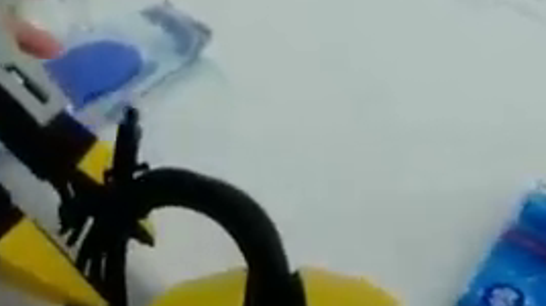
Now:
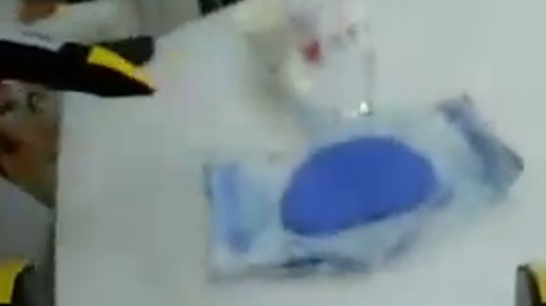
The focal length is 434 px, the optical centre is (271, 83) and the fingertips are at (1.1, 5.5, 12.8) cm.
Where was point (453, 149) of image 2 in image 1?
[154, 37]
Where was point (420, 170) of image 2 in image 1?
[129, 55]
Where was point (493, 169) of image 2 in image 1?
[187, 43]
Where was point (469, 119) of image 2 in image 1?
[167, 15]
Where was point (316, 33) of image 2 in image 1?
out of view
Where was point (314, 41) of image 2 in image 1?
out of view
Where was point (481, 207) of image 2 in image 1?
[178, 70]
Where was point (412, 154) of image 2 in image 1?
[122, 46]
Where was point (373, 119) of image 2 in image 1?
[92, 32]
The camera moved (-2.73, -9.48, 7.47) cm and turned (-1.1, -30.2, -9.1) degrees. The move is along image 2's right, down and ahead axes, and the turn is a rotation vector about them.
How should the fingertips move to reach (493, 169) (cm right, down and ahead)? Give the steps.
In image 1: (187, 43)
Lens distortion: too large to triangulate
Depth ≈ 26.1 cm
Right of the camera ≈ 14.9 cm
Down from the camera ≈ 5.8 cm
From the fingertips = (right, down, depth) − fingertips = (14.9, 5.8, 26.1) − (1.1, 5.5, 12.8) = (13.8, 0.3, 13.3) cm
If I closed now, would that point be between the fingertips? no
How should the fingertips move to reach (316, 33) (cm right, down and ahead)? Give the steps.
In image 1: out of view, so can't triangulate
Depth ≈ 31.4 cm
Right of the camera = (x − centre x) × depth / focal length = (316 − 271) × 31.4 / 434 = 3.3 cm
Down from the camera = (y − centre y) × depth / focal length = (33 − 83) × 31.4 / 434 = -3.6 cm
From the fingertips = (right, down, depth) − fingertips = (3.3, -3.6, 31.4) − (1.1, 5.5, 12.8) = (2.2, -9.1, 18.6) cm
If I closed now, would that point be between the fingertips? no
